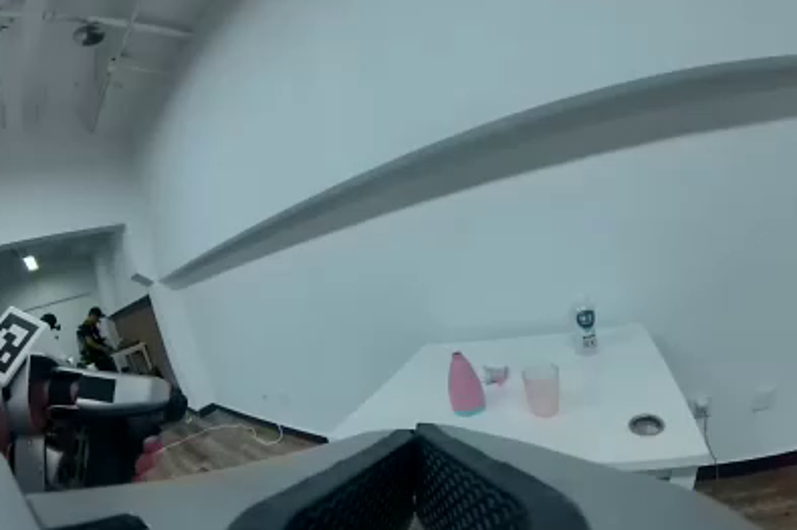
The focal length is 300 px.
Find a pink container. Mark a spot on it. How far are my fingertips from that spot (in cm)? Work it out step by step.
Where the fingertips would meet: pixel (399, 422), depth ~ 10.7 cm
Pink container: pixel (467, 385), depth ~ 65.9 cm
Forward = object depth - fingertip depth = 65.9 - 10.7 = 55.2 cm
Right of the fingertips ~ 11.7 cm
Down from the fingertips ~ 18.7 cm
Straight-line distance = sqrt(forward**2 + right**2 + down**2) = sqrt(55.2**2 + 11.7**2 + 18.7**2) = 59.4 cm
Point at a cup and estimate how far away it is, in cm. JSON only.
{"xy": [539, 389], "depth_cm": 56.5}
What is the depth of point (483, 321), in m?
1.135
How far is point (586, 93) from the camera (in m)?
0.691
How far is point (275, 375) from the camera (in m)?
1.974
